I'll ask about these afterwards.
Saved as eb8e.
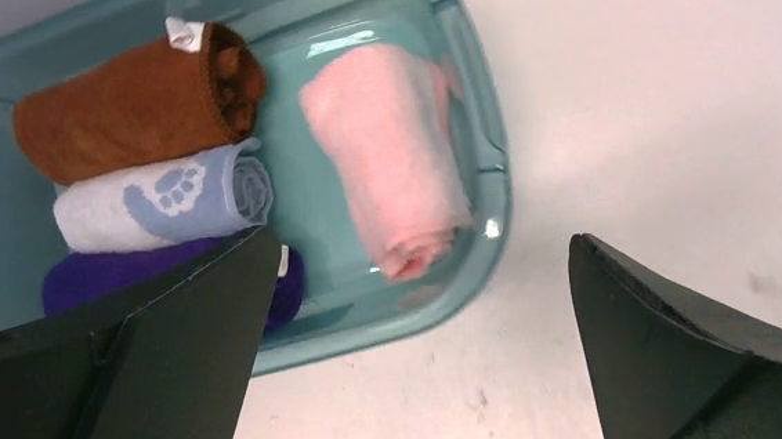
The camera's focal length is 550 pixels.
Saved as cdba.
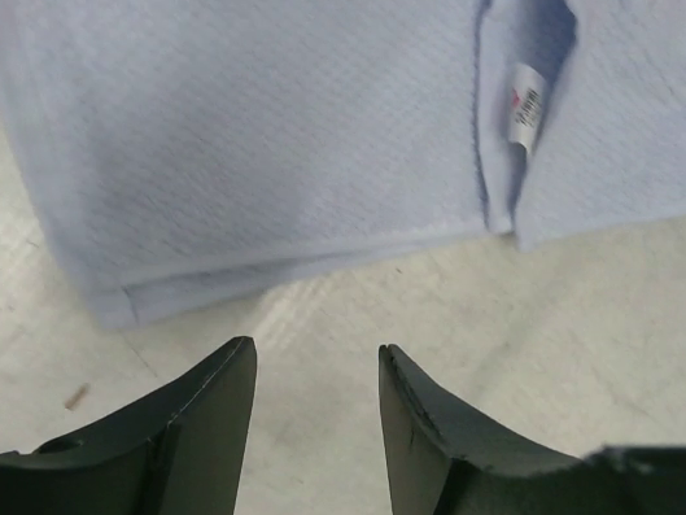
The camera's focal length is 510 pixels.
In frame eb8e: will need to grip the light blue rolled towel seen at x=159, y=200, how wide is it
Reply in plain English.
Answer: 5.4 centimetres wide.
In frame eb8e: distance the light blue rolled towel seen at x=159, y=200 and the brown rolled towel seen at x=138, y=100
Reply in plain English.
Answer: I get 6.6 centimetres.
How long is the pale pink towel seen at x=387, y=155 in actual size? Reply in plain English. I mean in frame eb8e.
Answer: It's 13.4 centimetres long.
